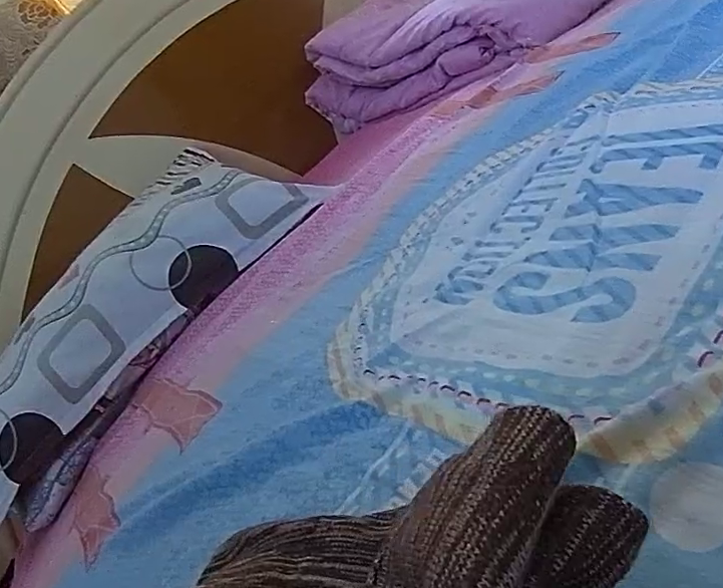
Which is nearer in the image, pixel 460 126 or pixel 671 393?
pixel 671 393

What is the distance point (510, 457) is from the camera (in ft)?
0.378

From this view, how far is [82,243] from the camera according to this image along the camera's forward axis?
38.00 inches

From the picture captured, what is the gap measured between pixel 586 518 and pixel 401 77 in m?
0.934

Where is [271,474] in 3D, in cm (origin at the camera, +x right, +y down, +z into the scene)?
(-5.1, 9.5, 32.3)

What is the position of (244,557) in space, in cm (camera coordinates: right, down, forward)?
(-4.3, 8.8, 19.8)

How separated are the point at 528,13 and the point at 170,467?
0.731 metres

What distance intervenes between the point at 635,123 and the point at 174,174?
0.643m

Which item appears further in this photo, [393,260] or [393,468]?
[393,260]

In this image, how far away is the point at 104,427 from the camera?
2.143 feet

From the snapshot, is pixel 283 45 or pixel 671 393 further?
pixel 283 45

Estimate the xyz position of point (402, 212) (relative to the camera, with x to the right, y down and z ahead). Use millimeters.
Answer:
(34, -71, 534)

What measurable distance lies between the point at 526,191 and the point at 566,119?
0.359ft

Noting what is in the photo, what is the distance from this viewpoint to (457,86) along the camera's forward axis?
84.5 centimetres

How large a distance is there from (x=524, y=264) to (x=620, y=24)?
1.664 ft

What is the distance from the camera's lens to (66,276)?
71.3cm

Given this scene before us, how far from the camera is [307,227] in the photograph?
0.693 metres

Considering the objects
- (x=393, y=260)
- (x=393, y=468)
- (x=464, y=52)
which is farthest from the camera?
(x=464, y=52)

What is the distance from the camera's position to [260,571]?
0.618ft

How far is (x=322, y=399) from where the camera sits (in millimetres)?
350

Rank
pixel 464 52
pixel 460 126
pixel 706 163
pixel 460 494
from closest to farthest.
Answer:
1. pixel 460 494
2. pixel 706 163
3. pixel 460 126
4. pixel 464 52

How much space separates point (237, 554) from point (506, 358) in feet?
0.473

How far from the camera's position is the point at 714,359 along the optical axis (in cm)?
18.8
